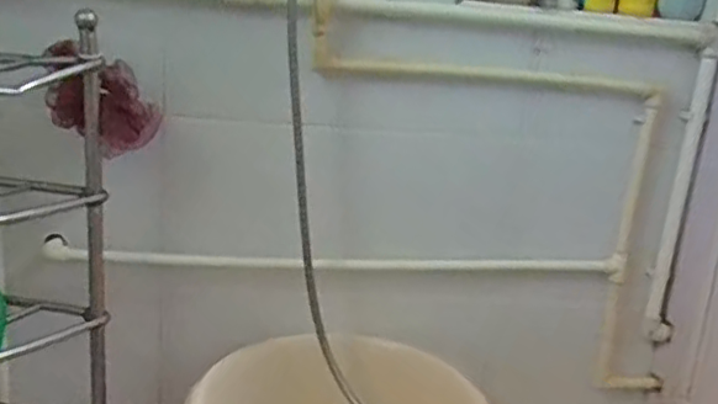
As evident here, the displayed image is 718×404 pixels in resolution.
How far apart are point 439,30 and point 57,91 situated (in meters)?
0.588

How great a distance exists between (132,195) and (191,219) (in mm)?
104

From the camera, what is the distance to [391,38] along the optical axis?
122.4 cm

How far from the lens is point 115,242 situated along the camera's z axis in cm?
120.9

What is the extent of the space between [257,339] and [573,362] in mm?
590

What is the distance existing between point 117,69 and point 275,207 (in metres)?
0.306

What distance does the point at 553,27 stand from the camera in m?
1.132

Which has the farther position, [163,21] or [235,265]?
[235,265]

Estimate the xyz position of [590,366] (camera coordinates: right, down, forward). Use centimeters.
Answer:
(43.2, 30.8, 135.1)

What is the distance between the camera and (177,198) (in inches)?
45.71

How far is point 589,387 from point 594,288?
221 mm

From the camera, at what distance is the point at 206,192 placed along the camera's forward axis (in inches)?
45.18

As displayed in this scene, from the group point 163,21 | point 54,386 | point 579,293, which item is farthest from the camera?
point 579,293

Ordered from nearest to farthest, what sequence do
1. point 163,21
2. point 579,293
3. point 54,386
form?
point 163,21
point 54,386
point 579,293

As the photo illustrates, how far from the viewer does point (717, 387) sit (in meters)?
1.216

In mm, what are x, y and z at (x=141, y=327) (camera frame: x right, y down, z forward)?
(-372, 214, 1236)

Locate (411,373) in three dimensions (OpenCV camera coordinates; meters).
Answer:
(0.086, 0.281, 1.180)

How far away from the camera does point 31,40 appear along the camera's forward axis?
1.046m

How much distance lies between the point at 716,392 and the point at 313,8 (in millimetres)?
916

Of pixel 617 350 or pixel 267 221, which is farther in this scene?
pixel 617 350

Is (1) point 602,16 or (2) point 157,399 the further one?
(2) point 157,399

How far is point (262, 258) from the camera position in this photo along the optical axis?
1171 mm

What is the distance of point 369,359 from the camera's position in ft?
3.925
